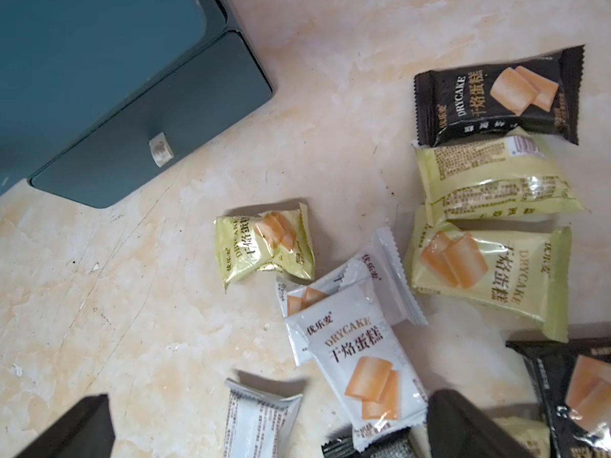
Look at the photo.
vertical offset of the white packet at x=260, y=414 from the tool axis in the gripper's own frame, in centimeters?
down 10.9
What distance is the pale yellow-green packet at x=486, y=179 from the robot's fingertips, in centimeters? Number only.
16.6
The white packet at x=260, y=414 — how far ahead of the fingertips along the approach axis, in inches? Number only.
3.2
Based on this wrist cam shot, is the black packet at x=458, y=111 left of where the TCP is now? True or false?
false
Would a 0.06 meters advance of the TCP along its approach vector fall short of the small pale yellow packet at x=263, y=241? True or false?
true
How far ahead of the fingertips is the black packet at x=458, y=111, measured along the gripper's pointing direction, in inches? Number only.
6.1
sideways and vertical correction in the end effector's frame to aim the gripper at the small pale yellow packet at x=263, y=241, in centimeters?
left 0.2 / down 2.4
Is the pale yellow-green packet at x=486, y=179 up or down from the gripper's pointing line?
up
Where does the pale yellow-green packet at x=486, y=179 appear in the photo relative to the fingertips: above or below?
above
